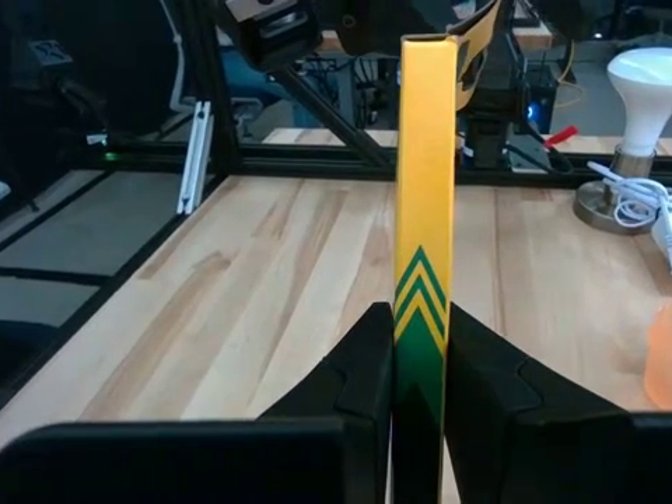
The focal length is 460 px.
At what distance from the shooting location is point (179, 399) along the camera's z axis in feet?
1.160

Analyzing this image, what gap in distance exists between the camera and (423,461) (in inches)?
3.09

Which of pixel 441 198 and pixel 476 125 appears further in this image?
pixel 476 125

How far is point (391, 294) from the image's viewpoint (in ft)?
1.404

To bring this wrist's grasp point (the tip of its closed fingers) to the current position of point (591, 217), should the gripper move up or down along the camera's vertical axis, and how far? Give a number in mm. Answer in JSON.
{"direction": "up", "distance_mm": 55}

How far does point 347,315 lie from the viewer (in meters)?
0.410

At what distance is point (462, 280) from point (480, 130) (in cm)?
22.3

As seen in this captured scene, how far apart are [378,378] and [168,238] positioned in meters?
0.514

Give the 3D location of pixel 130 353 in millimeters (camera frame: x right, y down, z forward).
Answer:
(-170, 85, 398)

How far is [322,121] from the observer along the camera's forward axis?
0.588 m

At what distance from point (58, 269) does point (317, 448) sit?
2.168 meters

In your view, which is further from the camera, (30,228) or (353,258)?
(30,228)

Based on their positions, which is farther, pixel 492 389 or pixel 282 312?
pixel 282 312

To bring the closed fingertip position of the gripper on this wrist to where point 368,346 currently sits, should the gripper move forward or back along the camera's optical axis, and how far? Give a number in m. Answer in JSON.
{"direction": "back", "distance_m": 0.027}

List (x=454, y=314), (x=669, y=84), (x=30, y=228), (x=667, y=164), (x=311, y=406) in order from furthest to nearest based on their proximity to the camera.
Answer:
(x=30, y=228) → (x=667, y=164) → (x=669, y=84) → (x=454, y=314) → (x=311, y=406)

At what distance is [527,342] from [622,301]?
107 mm

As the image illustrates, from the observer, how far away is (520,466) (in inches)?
2.35

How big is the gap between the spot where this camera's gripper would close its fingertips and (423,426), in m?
0.033

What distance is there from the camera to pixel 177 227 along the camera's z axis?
22.14 inches

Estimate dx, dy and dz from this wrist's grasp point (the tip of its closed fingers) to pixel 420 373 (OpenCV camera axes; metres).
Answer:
(-0.005, 0.004, -0.028)

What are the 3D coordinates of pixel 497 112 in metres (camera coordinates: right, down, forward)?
(0.196, -0.168, 0.534)

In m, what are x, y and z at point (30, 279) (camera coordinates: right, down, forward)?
(-1.177, 0.105, 1.861)

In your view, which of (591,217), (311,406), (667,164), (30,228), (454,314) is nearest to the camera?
(311,406)

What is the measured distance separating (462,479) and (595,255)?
435 mm

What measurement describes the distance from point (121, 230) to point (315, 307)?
1.966 metres

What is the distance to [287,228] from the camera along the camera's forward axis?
1.765 ft

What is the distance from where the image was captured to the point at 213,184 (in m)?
0.652
